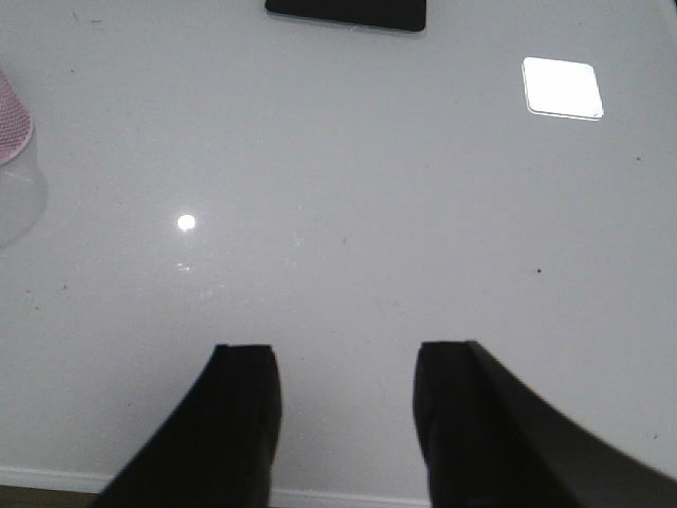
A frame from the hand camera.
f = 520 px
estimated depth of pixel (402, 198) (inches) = 16.8
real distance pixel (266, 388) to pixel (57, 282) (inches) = 12.9
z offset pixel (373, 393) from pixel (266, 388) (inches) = 9.9
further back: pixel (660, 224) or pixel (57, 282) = pixel (660, 224)
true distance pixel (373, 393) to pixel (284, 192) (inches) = 6.8
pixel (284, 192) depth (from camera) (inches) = 16.5
